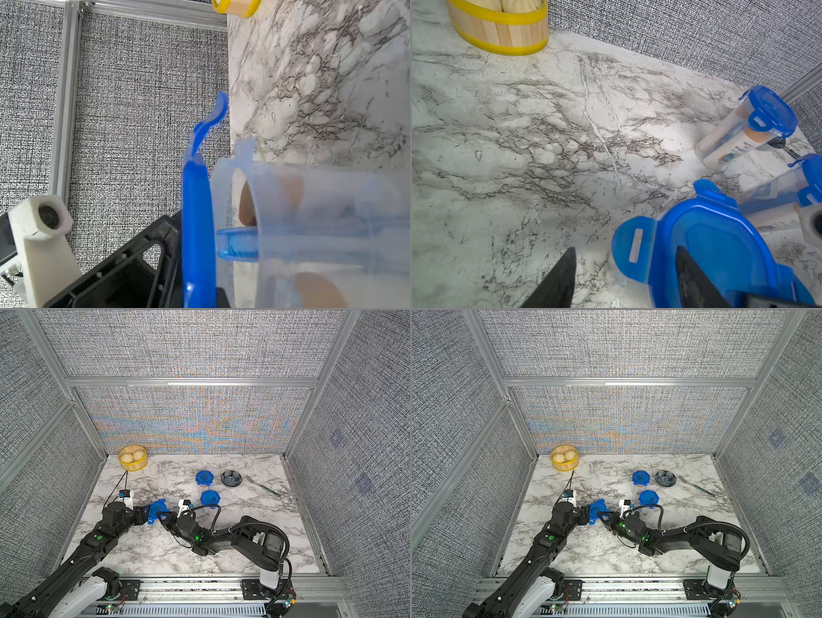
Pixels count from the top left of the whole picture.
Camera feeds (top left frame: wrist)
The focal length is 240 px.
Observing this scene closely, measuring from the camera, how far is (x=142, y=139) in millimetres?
599

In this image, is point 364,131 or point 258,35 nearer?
point 364,131

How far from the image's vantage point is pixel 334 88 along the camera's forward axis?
24.5 cm

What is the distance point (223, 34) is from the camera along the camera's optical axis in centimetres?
71.0

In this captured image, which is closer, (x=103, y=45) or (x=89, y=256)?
(x=89, y=256)

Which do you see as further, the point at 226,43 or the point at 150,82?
the point at 226,43

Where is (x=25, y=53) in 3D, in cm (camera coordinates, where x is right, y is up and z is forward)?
(-42.9, 22.2, 57.0)

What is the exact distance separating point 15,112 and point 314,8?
24.39 inches

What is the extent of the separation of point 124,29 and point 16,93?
30.2 centimetres

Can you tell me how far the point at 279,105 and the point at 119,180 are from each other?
0.401 m

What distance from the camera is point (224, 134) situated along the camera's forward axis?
25.47 inches

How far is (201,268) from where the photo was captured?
7.6cm

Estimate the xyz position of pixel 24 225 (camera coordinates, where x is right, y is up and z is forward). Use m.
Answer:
(-0.119, -0.044, 0.150)

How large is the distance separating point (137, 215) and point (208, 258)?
1.710ft

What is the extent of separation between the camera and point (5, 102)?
1.767 ft

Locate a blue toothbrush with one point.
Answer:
[235, 245]

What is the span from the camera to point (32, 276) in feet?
0.457

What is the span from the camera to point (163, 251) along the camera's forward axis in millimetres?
125
